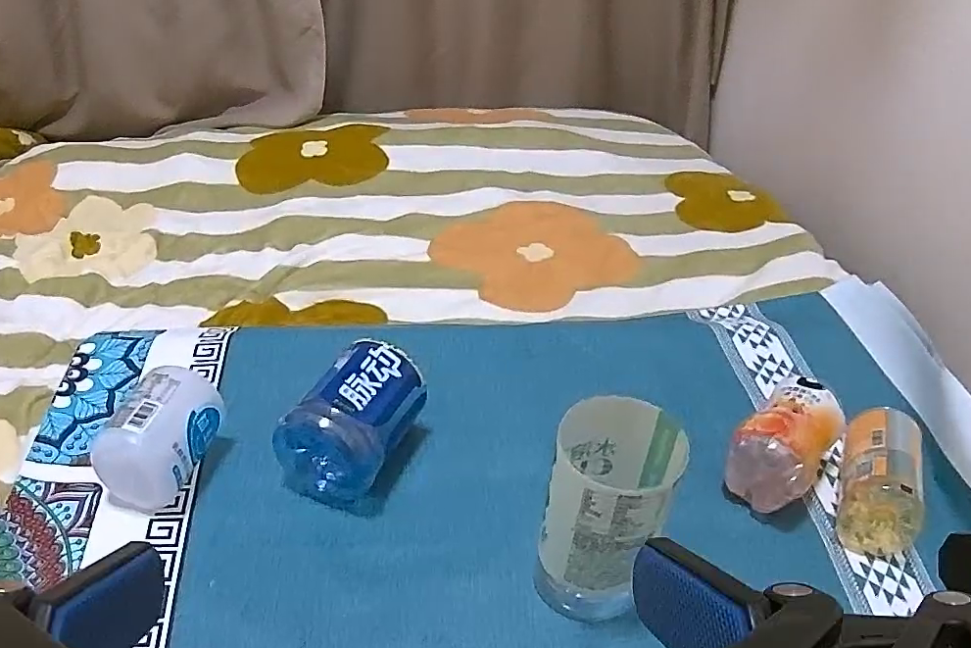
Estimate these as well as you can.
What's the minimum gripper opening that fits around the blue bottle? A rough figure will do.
6 cm.
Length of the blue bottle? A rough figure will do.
10 cm.
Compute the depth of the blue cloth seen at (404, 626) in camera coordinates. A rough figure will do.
37 cm.
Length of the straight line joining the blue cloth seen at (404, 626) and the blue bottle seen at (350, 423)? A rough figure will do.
11 cm.
